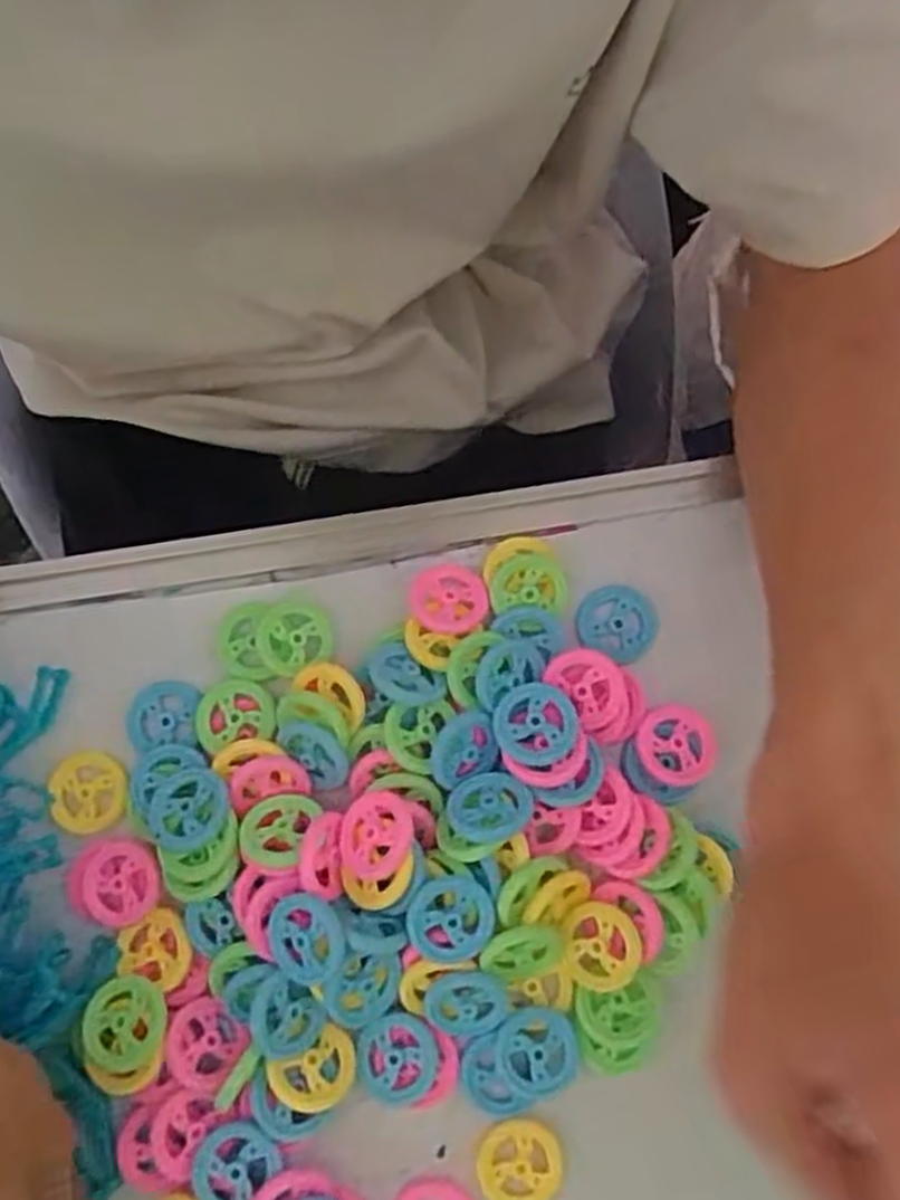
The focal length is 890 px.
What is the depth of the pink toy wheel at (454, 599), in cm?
34.0
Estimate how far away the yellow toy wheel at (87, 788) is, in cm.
33.2
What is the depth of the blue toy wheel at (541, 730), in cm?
31.6
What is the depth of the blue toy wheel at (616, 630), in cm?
34.1
